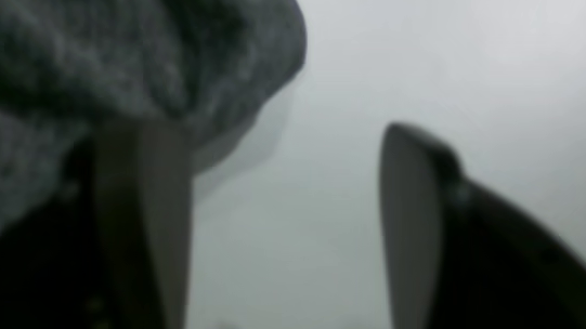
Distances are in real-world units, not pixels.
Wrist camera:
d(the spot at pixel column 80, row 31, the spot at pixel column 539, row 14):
0.16 meters.
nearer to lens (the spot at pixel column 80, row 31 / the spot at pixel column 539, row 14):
The spot at pixel column 80, row 31.
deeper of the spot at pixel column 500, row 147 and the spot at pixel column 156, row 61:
The spot at pixel column 500, row 147.
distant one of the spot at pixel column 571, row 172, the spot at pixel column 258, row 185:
The spot at pixel column 571, row 172.
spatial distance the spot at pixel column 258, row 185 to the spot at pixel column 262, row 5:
0.05 meters.
